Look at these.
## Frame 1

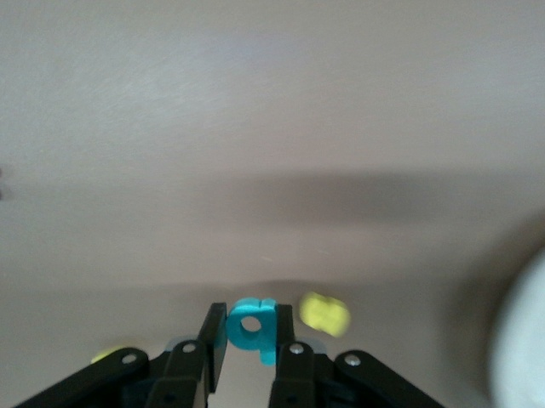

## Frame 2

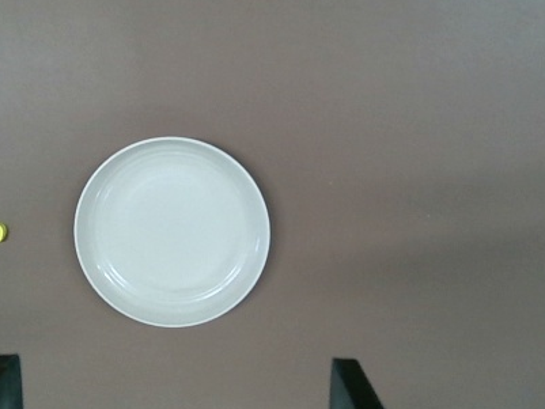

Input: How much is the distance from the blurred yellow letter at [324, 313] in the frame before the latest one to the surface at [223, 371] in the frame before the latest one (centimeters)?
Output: Approximately 7.9 centimeters.
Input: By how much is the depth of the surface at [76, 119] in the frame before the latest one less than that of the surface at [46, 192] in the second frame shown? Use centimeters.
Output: 34.8 centimeters.
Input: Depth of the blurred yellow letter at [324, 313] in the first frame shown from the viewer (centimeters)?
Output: Approximately 20.0 centimeters.
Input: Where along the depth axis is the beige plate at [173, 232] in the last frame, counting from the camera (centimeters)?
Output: Approximately 54.8 centimeters.
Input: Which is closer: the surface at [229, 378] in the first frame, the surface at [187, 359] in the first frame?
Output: The surface at [187, 359] in the first frame.
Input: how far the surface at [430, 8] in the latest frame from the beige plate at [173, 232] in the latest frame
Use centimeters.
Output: Approximately 34.3 centimeters.
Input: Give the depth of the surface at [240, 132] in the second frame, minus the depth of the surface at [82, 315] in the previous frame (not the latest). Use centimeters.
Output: 32.8 centimeters.
